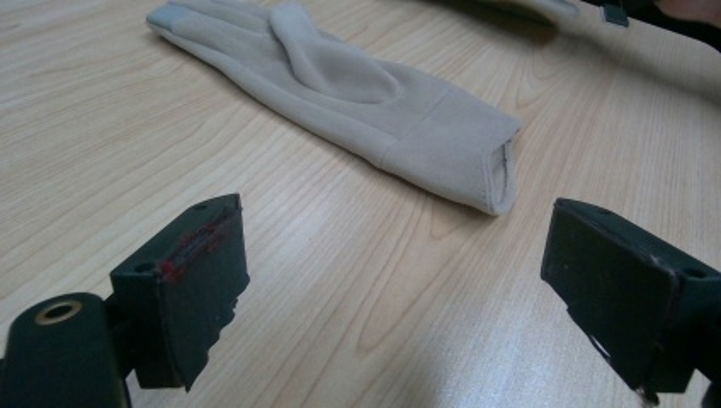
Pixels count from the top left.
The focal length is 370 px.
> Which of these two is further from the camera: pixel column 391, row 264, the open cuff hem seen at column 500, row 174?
The more distant is the open cuff hem seen at column 500, row 174.
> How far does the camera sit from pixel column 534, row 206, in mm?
Around 181 mm.
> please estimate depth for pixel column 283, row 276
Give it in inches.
About 5.6 in from the camera.
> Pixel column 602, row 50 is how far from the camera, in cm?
Maybe 30.6 cm.
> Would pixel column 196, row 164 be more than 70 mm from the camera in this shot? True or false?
true
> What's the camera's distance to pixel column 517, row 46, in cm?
It's about 29.1 cm away.
